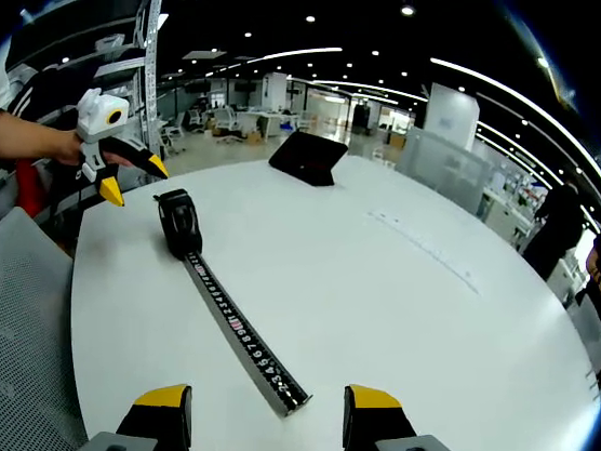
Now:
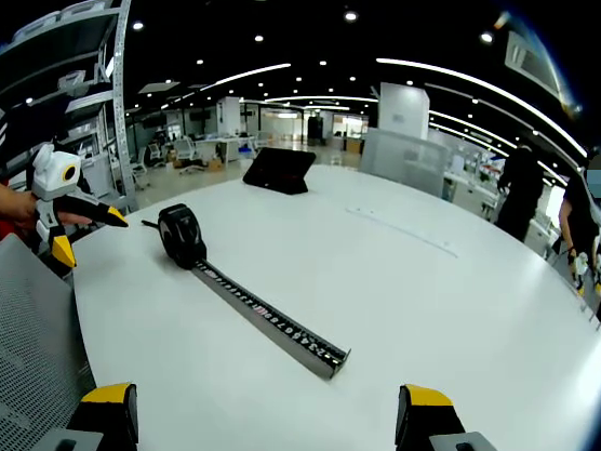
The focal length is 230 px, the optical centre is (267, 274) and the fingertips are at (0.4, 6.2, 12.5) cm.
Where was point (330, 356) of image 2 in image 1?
[291, 394]
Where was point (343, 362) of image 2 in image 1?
[302, 404]
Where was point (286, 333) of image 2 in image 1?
[254, 357]
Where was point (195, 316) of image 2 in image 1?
[173, 315]
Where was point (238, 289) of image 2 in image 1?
[221, 293]
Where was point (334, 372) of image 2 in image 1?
[291, 412]
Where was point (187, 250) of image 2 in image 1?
[180, 241]
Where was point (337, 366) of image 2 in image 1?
[296, 406]
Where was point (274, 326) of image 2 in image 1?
[243, 346]
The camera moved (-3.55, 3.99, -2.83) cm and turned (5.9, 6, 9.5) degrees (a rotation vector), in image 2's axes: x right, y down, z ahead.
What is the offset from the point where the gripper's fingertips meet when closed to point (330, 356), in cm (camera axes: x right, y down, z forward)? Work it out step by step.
Match in image 1: (291, 394)
Lens distortion: too large to triangulate
Depth ≈ 18.7 cm
Right of the camera ≈ 5.5 cm
Down from the camera ≈ 7.2 cm
From the fingertips = (right, down, depth) − fingertips = (5.5, 7.2, 18.7) − (0.4, 6.2, 12.5) = (5.1, 1.0, 6.2) cm
If I closed now, would that point be between the fingertips? no
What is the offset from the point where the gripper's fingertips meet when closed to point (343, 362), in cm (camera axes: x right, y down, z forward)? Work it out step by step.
Match in image 1: (302, 404)
Lens distortion: too large to triangulate
Depth ≈ 18.4 cm
Right of the camera ≈ 6.6 cm
Down from the camera ≈ 7.8 cm
From the fingertips = (right, down, depth) − fingertips = (6.6, 7.8, 18.4) − (0.4, 6.2, 12.5) = (6.2, 1.6, 5.9) cm
If I closed now, would that point be between the fingertips? no
